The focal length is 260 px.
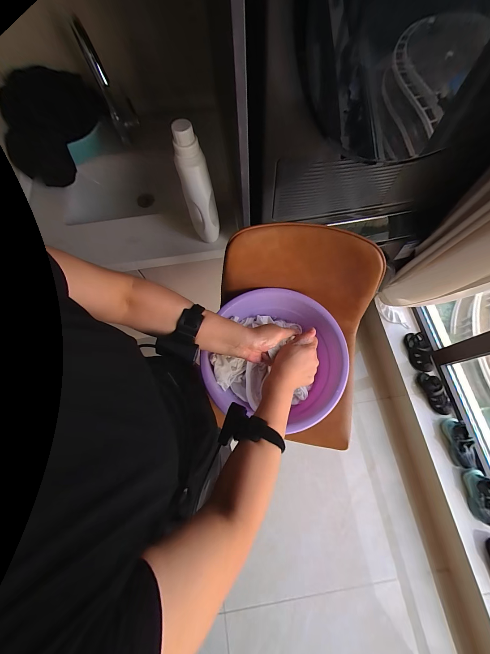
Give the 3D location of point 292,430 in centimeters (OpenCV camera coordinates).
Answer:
(9.6, 20.7, 52.2)

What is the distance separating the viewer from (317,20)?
0.553 metres

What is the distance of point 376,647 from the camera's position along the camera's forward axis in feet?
3.472

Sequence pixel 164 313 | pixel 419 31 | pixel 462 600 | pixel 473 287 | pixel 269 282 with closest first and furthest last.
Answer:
pixel 164 313, pixel 269 282, pixel 473 287, pixel 419 31, pixel 462 600

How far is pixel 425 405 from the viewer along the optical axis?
3.982ft

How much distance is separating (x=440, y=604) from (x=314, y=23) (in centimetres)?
201.3

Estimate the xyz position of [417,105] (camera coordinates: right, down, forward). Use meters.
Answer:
(0.739, -0.952, 1.084)

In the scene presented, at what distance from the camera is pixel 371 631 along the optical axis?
107.3 centimetres

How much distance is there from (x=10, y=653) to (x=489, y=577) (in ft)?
5.195

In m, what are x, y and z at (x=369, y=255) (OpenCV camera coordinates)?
(0.233, -0.135, 0.476)

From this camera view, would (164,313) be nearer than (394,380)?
Yes

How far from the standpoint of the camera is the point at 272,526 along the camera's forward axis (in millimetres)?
1175

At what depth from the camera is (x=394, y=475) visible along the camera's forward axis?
1261 millimetres

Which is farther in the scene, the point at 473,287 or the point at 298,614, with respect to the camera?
the point at 298,614

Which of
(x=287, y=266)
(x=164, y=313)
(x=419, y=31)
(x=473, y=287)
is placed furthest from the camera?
(x=419, y=31)

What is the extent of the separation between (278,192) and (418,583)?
5.402 feet

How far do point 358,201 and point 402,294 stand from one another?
60.0 cm

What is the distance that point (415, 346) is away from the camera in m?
1.246

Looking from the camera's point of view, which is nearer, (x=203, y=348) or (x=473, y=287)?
(x=203, y=348)

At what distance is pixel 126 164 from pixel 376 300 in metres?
1.283

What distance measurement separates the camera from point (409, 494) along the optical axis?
4.005ft

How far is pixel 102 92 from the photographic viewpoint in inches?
29.55

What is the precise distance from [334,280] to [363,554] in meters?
1.286
